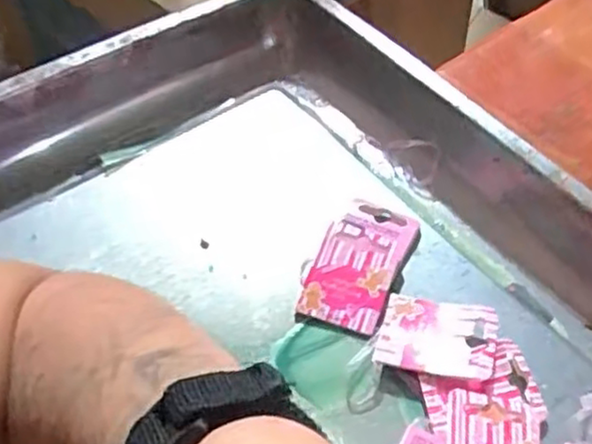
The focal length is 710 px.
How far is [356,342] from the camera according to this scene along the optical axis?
0.37 m

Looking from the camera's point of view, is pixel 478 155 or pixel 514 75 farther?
pixel 514 75

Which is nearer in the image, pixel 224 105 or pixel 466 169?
pixel 466 169

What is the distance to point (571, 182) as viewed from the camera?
0.38 meters

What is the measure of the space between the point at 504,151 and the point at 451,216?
51 mm

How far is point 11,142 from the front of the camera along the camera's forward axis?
0.45 metres

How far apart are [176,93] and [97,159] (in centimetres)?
6.9

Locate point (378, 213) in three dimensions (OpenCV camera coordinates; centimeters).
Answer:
(5.0, -0.5, 42.7)

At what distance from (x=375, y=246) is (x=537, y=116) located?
18.0 centimetres

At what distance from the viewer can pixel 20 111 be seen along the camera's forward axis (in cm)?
44.2

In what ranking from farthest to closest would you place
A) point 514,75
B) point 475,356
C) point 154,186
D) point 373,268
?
point 514,75, point 154,186, point 373,268, point 475,356

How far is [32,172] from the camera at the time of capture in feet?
1.47

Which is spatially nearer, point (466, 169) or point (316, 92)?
point (466, 169)

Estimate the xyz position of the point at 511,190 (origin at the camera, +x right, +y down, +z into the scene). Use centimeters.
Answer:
(12.6, -1.9, 40.9)

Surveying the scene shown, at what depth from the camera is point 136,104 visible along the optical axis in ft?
1.56

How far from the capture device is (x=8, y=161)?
0.44 metres

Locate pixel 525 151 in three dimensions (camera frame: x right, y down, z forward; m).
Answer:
(0.131, -0.041, 0.398)

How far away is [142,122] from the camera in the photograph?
1.568ft

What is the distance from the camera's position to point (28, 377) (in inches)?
9.64

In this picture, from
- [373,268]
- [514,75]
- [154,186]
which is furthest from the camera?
[514,75]

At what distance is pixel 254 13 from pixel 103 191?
0.551 ft

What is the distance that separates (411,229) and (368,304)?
0.06 meters

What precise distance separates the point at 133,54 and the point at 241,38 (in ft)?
0.26
